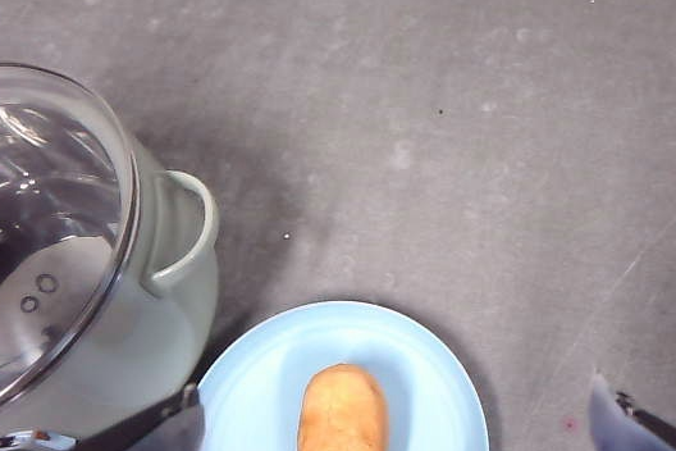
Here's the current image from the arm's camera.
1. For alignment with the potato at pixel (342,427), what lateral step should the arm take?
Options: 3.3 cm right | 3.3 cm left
3.3 cm left
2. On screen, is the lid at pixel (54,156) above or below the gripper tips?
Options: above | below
above
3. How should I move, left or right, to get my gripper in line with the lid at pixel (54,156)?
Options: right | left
left
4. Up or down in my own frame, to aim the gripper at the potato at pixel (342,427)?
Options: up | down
down
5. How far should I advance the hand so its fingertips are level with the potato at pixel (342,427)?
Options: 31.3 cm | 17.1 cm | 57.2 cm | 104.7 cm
17.1 cm
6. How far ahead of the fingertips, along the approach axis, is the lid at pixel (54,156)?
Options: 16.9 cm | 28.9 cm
28.9 cm
